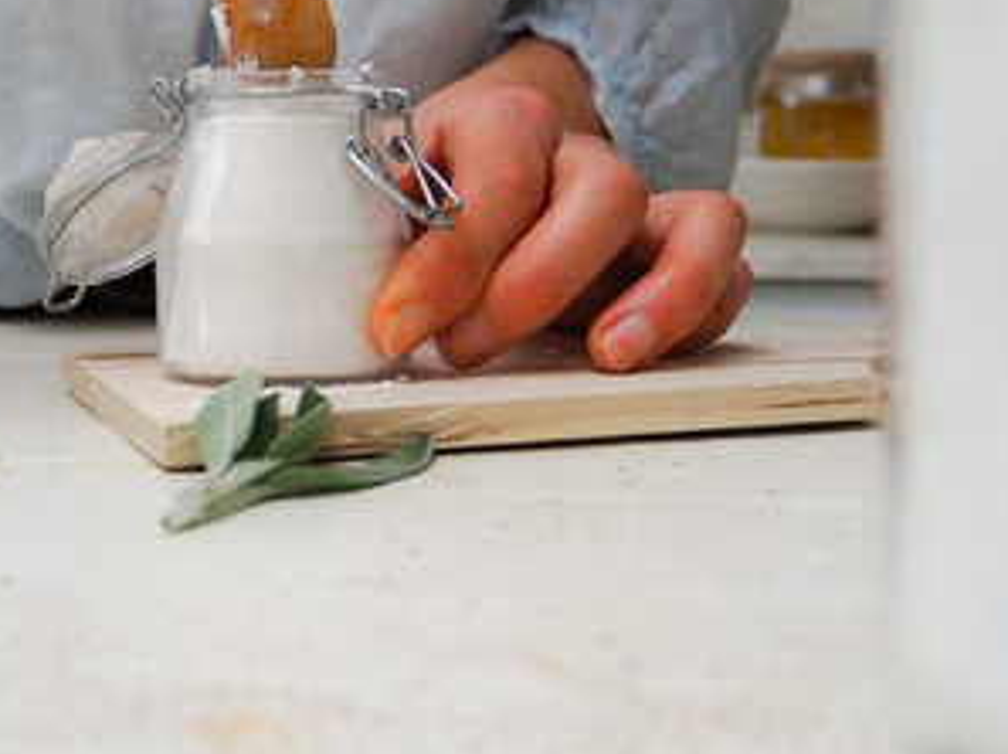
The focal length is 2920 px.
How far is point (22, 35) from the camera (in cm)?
78.2
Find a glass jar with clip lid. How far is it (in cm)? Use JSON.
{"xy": [252, 219], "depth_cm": 60.9}
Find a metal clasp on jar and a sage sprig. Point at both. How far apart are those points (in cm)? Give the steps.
Metal clasp on jar: pixel (395, 157), depth ≈ 64.0 cm
Sage sprig: pixel (276, 453), depth ≈ 52.8 cm
Gap across the image ≈ 5.9 cm
Depth gap = 64.0 - 52.8 = 11.2 cm
Straight-line distance = √(gap across the image² + depth gap²) = √(5.9² + 11.2²) = 12.7 cm
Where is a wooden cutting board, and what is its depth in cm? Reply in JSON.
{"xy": [527, 395], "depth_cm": 58.4}
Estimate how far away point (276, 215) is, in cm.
60.8
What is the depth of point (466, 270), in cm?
61.6
